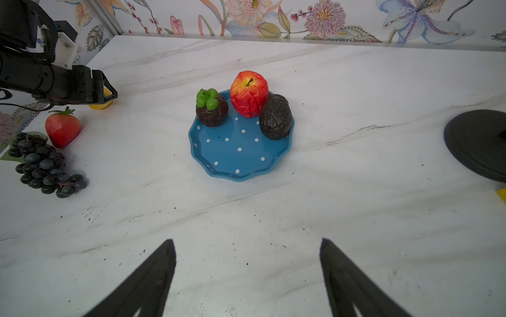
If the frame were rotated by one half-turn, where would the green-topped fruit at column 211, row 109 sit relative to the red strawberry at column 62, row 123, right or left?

Left

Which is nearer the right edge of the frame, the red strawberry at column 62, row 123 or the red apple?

The red apple

